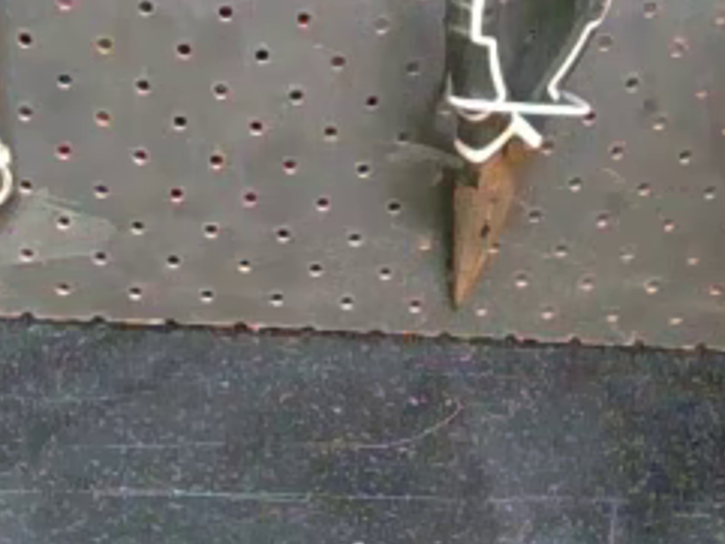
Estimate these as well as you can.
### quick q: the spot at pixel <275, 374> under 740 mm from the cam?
yes

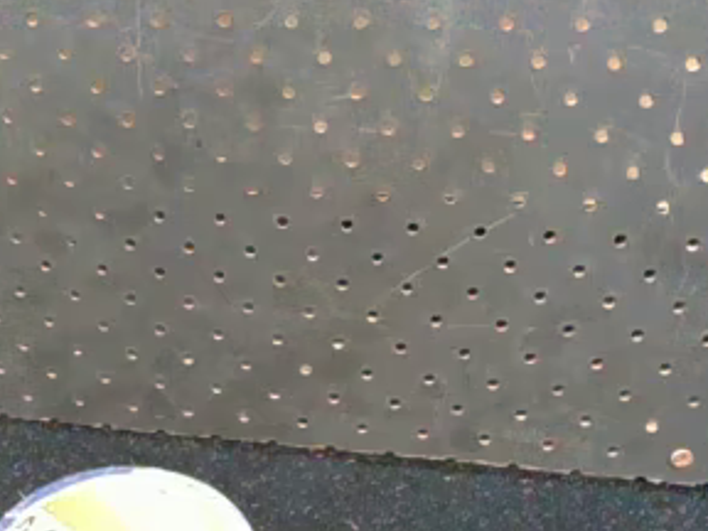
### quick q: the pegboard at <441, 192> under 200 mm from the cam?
no

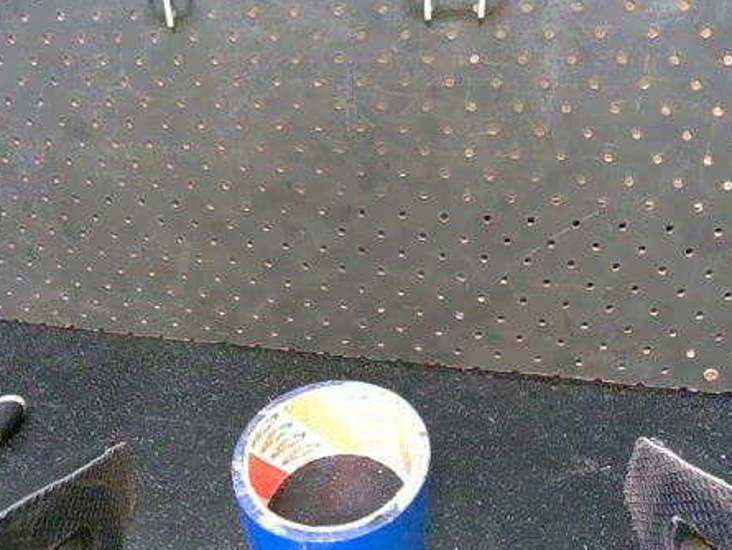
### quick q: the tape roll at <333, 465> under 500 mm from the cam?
yes

